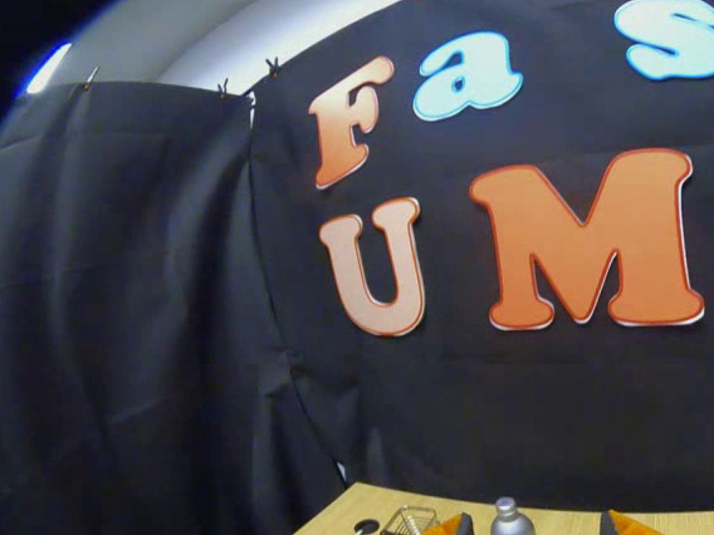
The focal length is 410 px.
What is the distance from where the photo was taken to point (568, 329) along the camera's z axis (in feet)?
1.983

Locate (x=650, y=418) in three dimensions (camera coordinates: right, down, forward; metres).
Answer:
(0.468, 0.280, 0.502)

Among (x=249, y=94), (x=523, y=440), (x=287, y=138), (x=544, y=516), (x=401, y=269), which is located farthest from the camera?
(x=249, y=94)

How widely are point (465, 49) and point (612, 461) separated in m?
0.971

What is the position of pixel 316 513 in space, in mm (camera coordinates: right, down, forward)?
(-215, 862, 1126)

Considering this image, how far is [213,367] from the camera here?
1.119m

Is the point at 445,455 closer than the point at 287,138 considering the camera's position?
Yes

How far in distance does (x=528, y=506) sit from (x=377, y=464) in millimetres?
549

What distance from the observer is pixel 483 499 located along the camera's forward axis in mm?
796

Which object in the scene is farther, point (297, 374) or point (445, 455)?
point (297, 374)

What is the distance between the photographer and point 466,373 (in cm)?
76.9

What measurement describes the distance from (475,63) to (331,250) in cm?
57.5

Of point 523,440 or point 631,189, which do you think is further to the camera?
point 523,440

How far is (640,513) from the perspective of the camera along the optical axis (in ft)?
1.668

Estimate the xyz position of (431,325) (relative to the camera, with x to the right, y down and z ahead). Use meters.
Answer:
(0.151, 0.136, 0.819)

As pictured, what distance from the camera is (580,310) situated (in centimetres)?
58.6

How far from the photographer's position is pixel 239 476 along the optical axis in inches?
41.49

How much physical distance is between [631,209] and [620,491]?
1.999 ft

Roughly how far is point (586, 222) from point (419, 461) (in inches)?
31.22

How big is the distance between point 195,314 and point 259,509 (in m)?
0.668

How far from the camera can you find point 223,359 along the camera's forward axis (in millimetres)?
1147

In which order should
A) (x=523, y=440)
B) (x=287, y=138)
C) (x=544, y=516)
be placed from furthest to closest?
1. (x=287, y=138)
2. (x=523, y=440)
3. (x=544, y=516)

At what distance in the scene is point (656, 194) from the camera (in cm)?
48.6
